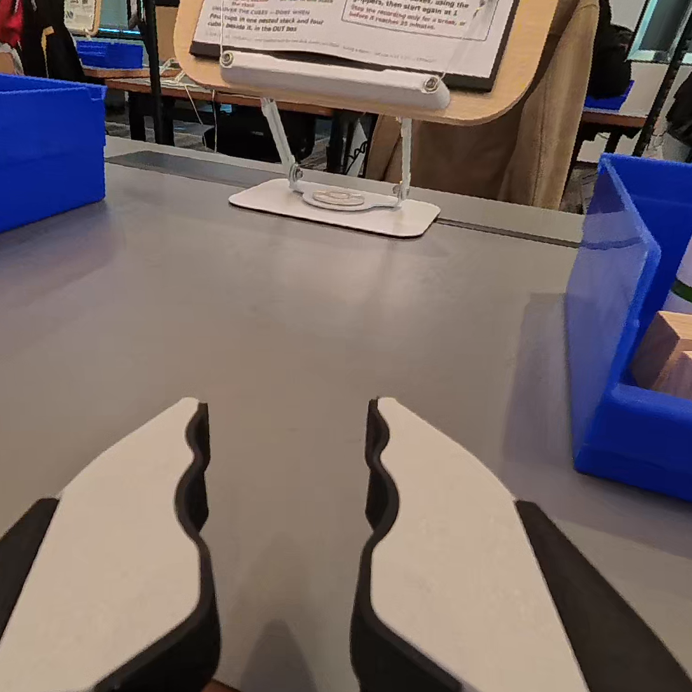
pixel [56, 465] range from camera: 202 mm.
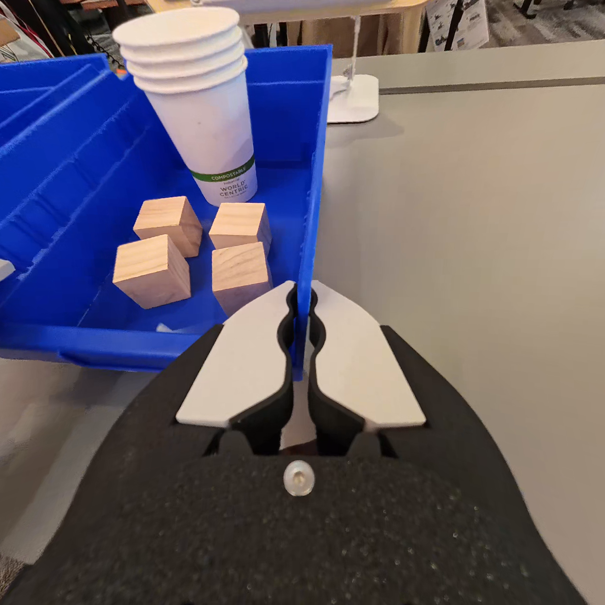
pixel [126, 304] range from camera: 219 mm.
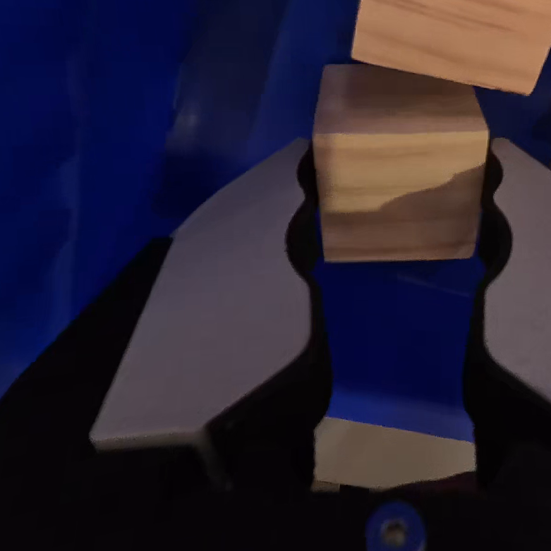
pixel [379, 195] range from camera: 116 mm.
